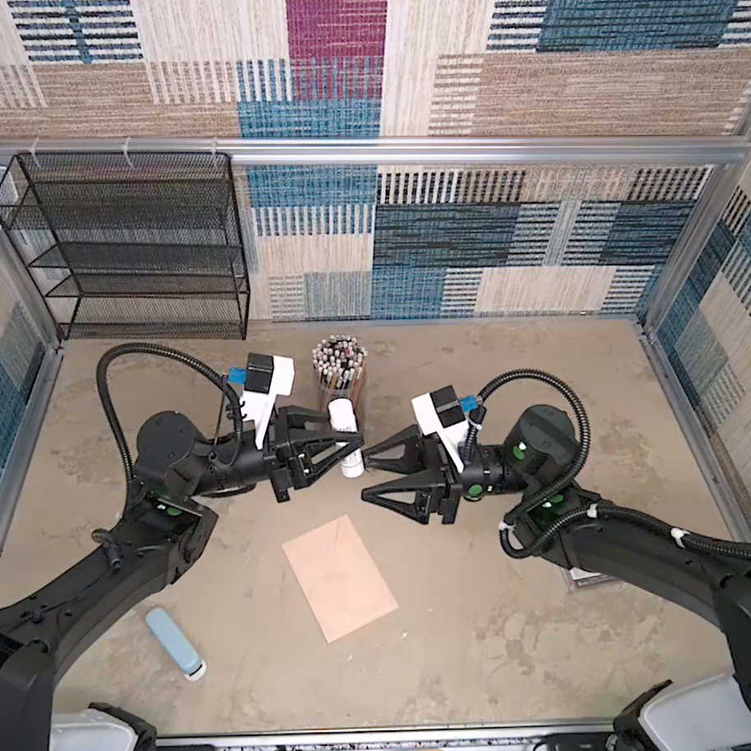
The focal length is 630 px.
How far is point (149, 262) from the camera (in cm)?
114.7
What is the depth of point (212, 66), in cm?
87.0
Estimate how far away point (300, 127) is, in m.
0.952
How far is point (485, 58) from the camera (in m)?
0.871
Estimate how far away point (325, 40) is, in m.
0.846
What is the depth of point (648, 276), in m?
1.187
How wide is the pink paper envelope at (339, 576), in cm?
10.9
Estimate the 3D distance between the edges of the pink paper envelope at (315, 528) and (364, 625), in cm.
15.8
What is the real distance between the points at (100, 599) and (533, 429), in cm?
48.7
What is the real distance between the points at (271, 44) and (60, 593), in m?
0.729
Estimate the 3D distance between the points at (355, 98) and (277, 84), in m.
0.115
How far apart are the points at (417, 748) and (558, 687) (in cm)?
19.9
